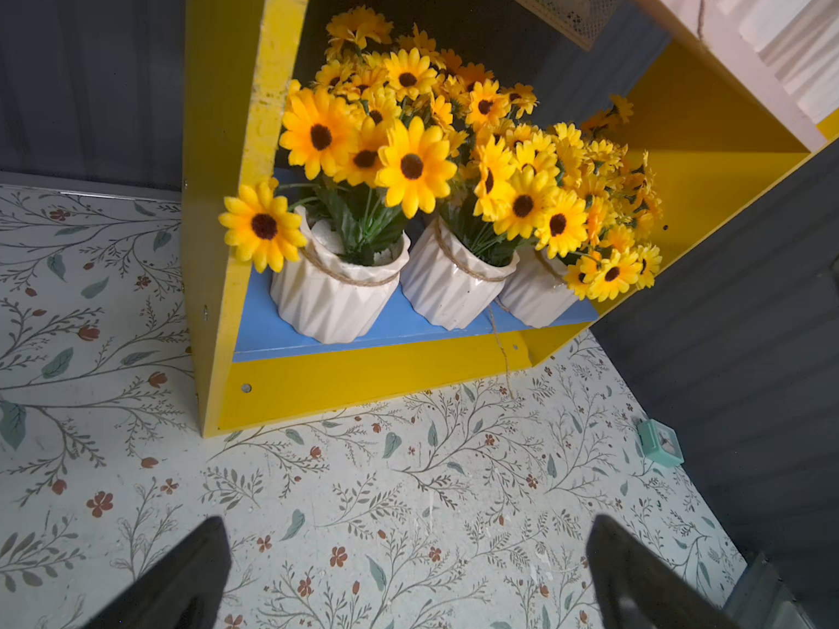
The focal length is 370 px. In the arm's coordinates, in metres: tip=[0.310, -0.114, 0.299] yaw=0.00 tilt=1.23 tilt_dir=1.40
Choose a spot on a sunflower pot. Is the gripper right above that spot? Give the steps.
Sunflower pot: at (452, 285)
Going straight down, the gripper lands at: (247, 625)
Offset right in the image ≈ 0.087 m
Offset up in the image ≈ 0.213 m
Image right, in the arm's axes = (cos(yaw), sin(yaw)) = (cos(0.00), sin(0.00)) = (1.000, 0.000)
Image up, in the arm's axes = (-sin(yaw), cos(yaw)) = (0.000, 1.000)
Move = offset right × image right + offset up × image up = 0.087 × (1.000, 0.000) + 0.213 × (0.000, 1.000) = (0.087, 0.213) m
Goal = tip + move = (0.310, -0.114) + (0.087, 0.213) = (0.397, 0.099) m
Length of the move = √(0.087² + 0.213²) = 0.230 m
Lined up (within 0.02 m)? 0.230 ≥ 0.02, so no
